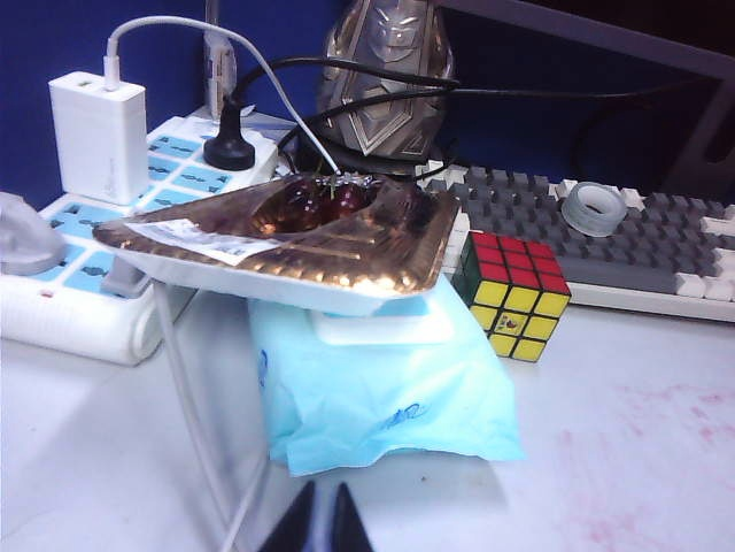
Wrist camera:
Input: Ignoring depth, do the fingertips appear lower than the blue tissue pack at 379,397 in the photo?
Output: Yes
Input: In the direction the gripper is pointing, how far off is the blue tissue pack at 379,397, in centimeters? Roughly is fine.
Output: About 11 centimeters
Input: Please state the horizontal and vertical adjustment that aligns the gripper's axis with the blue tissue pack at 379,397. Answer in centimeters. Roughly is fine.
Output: Right 1 centimeter / down 8 centimeters
